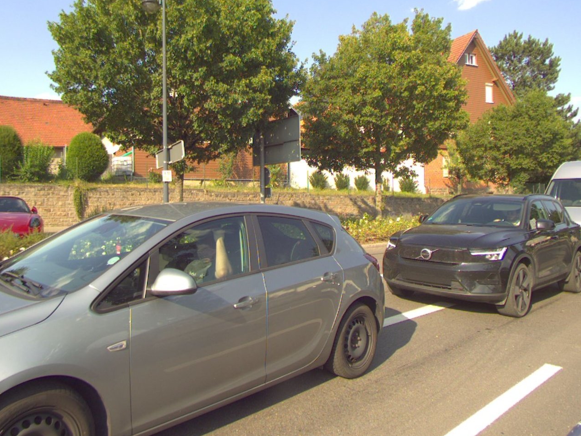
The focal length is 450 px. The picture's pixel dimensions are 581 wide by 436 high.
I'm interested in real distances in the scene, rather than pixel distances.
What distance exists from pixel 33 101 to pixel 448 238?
142ft

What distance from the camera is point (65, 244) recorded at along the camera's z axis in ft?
11.0

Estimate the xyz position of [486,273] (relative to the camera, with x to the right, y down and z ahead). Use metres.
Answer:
(2.46, 0.67, 6.23)

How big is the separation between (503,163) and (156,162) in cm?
2078

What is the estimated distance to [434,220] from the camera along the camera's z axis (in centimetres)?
774

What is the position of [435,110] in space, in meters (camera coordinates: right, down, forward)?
(5.41, -3.92, 17.96)

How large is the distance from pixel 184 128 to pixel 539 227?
987 cm

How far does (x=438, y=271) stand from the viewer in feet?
21.3

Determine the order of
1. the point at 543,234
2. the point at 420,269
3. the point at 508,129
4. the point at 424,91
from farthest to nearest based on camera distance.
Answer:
the point at 508,129 > the point at 424,91 > the point at 543,234 > the point at 420,269

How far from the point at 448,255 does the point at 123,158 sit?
2179 centimetres

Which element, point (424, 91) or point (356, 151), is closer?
point (424, 91)

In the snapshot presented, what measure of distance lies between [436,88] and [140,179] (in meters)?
15.8

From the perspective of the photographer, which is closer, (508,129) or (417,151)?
(417,151)

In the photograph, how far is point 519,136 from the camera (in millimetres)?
25011

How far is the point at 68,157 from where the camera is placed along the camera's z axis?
21.1 metres

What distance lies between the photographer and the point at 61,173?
2168 cm

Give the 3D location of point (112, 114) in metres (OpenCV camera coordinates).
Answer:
(-5.12, -2.87, 12.45)

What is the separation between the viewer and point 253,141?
15.3m

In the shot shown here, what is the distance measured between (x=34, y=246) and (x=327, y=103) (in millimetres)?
16222

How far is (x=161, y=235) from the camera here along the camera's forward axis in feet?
8.86

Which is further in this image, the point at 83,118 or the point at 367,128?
the point at 367,128

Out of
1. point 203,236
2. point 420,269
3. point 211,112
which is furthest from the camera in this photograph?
point 211,112

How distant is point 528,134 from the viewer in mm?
24597
